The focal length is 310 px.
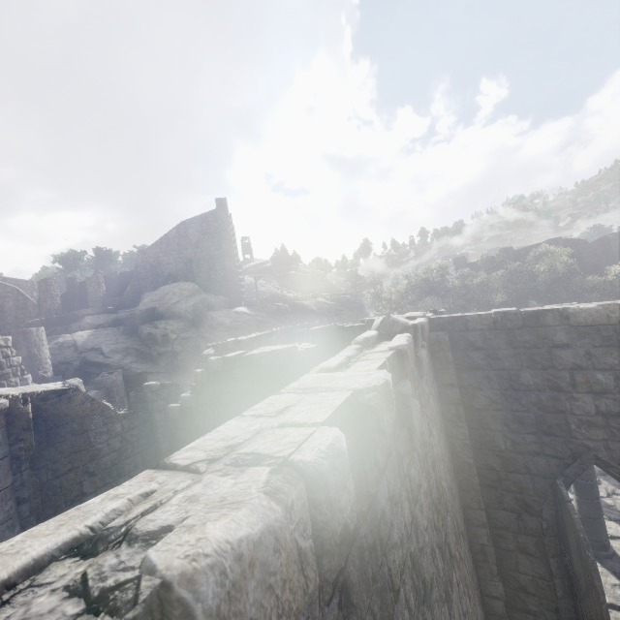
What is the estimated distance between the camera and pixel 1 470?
696 cm

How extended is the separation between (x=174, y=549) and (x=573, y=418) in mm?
7335

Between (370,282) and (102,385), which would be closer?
(102,385)

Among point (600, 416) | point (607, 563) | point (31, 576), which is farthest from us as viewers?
point (607, 563)

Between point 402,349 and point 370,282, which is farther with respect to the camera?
point 370,282

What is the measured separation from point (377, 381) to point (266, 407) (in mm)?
760

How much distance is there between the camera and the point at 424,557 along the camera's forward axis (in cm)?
310

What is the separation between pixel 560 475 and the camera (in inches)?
230

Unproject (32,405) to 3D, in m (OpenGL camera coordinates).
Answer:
(-7.20, -2.47, -8.04)

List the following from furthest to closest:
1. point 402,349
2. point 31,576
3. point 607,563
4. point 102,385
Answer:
point 102,385 > point 607,563 > point 402,349 > point 31,576

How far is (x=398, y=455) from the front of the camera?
2.83 metres

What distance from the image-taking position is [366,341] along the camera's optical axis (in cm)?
382

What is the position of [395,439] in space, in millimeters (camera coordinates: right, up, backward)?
(777, -1173, -2811)

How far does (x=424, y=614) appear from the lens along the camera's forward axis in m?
2.77

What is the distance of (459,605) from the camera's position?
13.6ft

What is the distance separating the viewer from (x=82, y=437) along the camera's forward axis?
29.5ft

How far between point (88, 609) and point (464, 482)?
23.9ft

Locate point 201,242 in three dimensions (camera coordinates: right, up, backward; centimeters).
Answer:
(-1254, 782, -3600)

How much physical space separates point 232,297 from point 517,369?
3273cm

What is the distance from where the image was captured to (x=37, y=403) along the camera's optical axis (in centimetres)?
813

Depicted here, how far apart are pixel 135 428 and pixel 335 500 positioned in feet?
37.0

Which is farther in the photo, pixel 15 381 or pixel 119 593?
pixel 15 381

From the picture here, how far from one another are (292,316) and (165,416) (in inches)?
904
